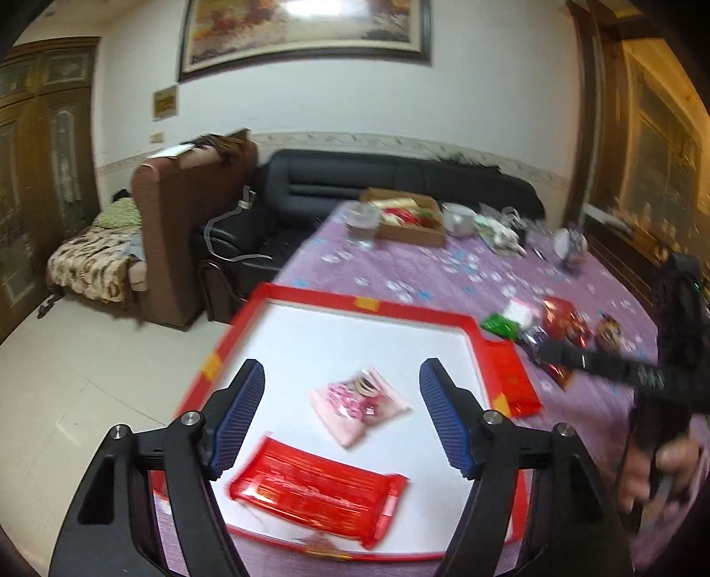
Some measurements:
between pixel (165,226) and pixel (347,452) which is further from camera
pixel (165,226)
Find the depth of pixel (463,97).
135.2 cm
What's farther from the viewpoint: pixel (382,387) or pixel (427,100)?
pixel (427,100)
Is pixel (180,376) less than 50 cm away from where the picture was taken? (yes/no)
no
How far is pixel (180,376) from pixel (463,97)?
231.9 cm
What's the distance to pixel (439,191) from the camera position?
147.0 cm
